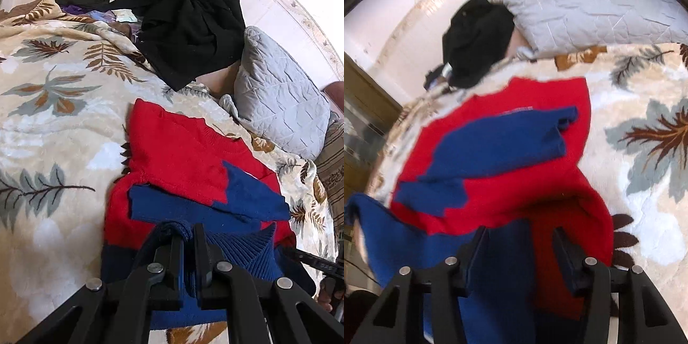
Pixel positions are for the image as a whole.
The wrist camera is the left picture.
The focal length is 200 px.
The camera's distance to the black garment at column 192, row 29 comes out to 454 mm.
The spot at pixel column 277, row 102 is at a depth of 533 mm.
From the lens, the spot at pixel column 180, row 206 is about 248 mm away.
